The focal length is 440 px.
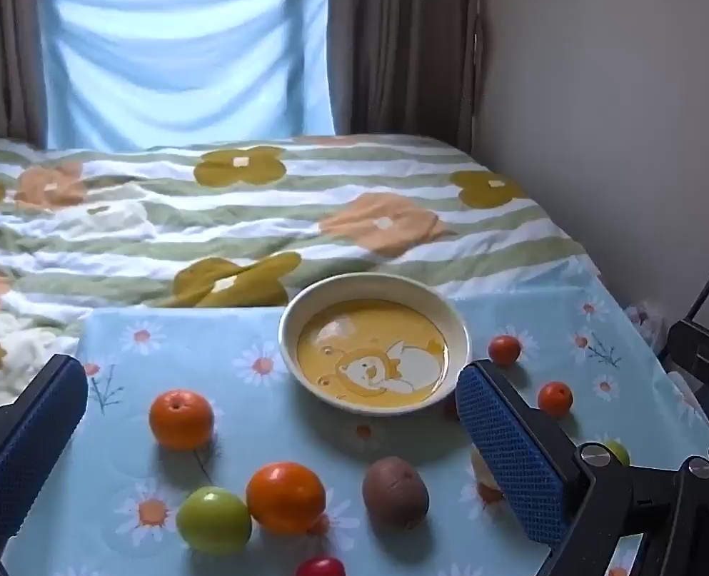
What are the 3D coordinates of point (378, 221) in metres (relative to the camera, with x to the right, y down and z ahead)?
(0.056, -0.153, 1.019)

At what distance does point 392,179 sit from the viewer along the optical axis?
1202mm

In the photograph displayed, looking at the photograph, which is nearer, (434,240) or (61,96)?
(434,240)

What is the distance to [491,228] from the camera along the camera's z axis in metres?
1.016

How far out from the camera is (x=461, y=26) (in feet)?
4.518

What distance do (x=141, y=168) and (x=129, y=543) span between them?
1.083 m

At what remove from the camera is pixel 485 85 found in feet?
4.737

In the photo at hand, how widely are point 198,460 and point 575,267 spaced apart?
56.2 cm

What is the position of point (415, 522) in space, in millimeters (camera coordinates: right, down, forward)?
(54, 182, 305)

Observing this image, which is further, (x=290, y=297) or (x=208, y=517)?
(x=290, y=297)

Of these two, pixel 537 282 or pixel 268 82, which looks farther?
pixel 268 82

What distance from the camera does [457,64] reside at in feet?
4.835

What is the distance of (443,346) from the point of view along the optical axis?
0.476 metres

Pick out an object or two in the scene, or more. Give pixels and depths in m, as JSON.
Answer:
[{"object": "red cherry tomato", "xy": [320, 574], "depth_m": 0.264}, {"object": "green fruit", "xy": [213, 520], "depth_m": 0.264}]

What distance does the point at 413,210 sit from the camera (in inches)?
41.76

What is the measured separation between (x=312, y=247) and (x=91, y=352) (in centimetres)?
54.8

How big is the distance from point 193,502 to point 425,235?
0.809m

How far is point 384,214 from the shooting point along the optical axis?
41.07 inches
